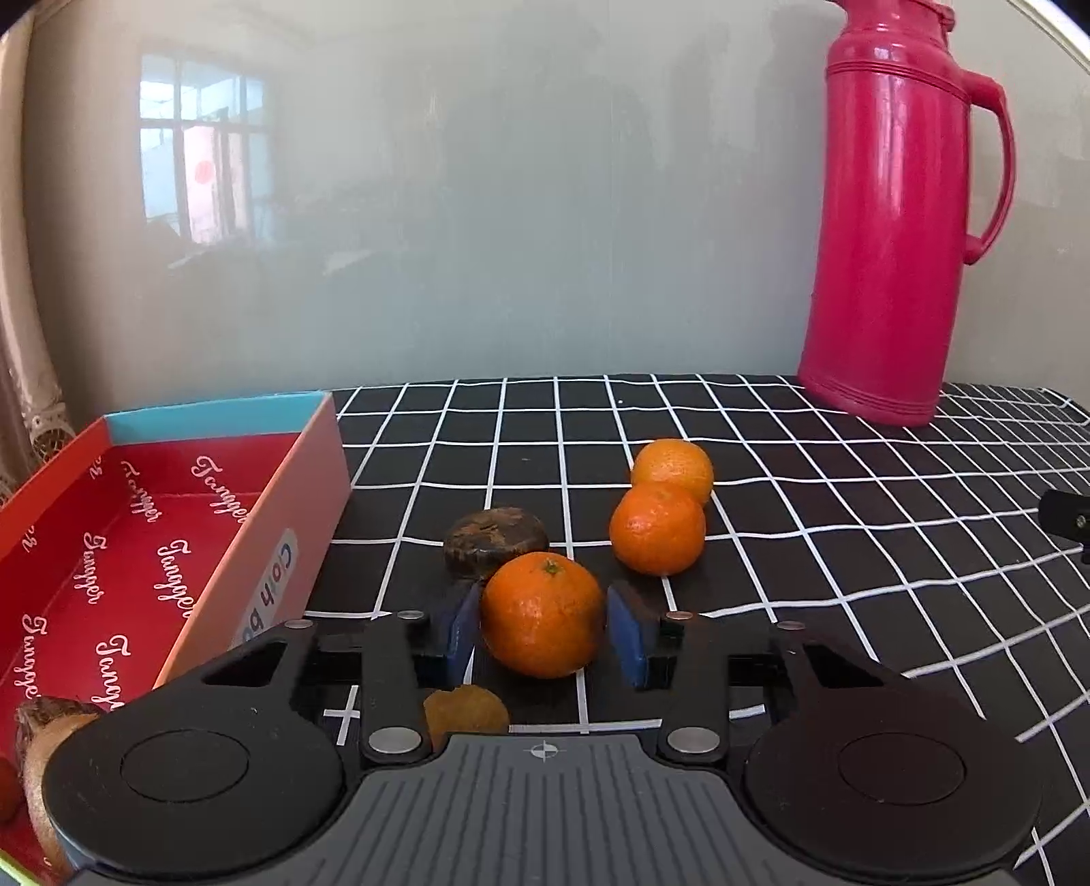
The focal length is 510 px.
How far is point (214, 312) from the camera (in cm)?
39.4
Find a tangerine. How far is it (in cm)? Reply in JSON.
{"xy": [543, 617], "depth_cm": 14.0}
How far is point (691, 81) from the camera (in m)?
0.31
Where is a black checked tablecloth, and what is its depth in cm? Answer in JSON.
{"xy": [818, 544], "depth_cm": 22.3}
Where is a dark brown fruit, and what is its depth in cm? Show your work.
Pixel: (496, 542)
Edge pixels: (447, 565), (535, 516)
Span in pixels = √((535 − 447)² + (565 − 516)²) = 101 px
Physical span ≈ 4.0 cm
Depth = focal length × physical span ÷ span in pixels = 510 × 4.0 ÷ 101 = 20.2 cm
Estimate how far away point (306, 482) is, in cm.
19.8
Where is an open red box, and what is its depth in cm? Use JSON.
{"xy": [136, 544], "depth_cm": 21.3}
